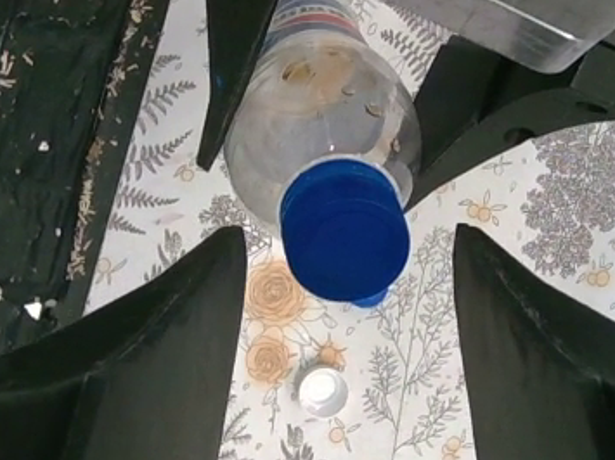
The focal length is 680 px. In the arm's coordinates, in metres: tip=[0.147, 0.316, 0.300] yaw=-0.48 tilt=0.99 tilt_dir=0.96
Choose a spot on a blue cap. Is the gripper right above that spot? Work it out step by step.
Blue cap: at (345, 230)
Going straight down, the gripper lands at: (342, 239)
Offset right in the image: about 0.000 m
Offset up in the image: about 0.001 m
Image right, in the arm's axes = (cos(yaw), sin(yaw)) = (cos(-0.48), sin(-0.48)) = (0.887, -0.462)
Image up, in the arm's axes = (-sin(yaw), cos(yaw)) = (0.462, 0.887)
Move = offset right * image right + offset up * image up = 0.000 * (0.887, -0.462) + 0.001 * (0.462, 0.887) = (0.000, 0.001) m
Target = tip + move = (0.147, 0.316) + (0.000, 0.001) = (0.147, 0.317) m
Distance to move = sqrt(0.000^2 + 0.001^2) = 0.001 m
Lined up (within 0.02 m)? 0.001 < 0.02, so yes
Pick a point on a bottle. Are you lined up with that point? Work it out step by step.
Bottle: at (323, 146)
Going straight down, the gripper lands at: (342, 239)
Offset right in the image: about -0.001 m
Offset up in the image: about 0.024 m
Image right, in the arm's axes = (cos(yaw), sin(yaw)) = (cos(-0.48), sin(-0.48)) = (0.887, -0.462)
Image up, in the arm's axes = (-sin(yaw), cos(yaw)) = (0.462, 0.887)
Move = offset right * image right + offset up * image up = -0.001 * (0.887, -0.462) + 0.024 * (0.462, 0.887) = (0.010, 0.022) m
Target = tip + move = (0.147, 0.316) + (0.010, 0.022) = (0.157, 0.338) m
Distance to move = sqrt(0.010^2 + 0.022^2) = 0.024 m
Lined up (within 0.02 m)? 0.024 >= 0.02, so no
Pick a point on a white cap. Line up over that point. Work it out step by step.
White cap: at (323, 388)
Going straight down, the gripper lands at: (342, 239)
Offset right in the image: about 0.037 m (measured in the arm's xy plane; from this camera angle, the point appears left of the landing spot)
Offset up in the image: about -0.099 m
Image right, in the arm's axes = (cos(yaw), sin(yaw)) = (cos(-0.48), sin(-0.48)) = (0.887, -0.462)
Image up, in the arm's axes = (-sin(yaw), cos(yaw)) = (0.462, 0.887)
Move = offset right * image right + offset up * image up = 0.037 * (0.887, -0.462) + (-0.099) * (0.462, 0.887) = (-0.013, -0.105) m
Target = tip + move = (0.147, 0.316) + (-0.013, -0.105) = (0.134, 0.211) m
Distance to move = sqrt((-0.013)^2 + (-0.105)^2) = 0.106 m
Lined up before the move (within 0.02 m)? 0.106 >= 0.02, so no
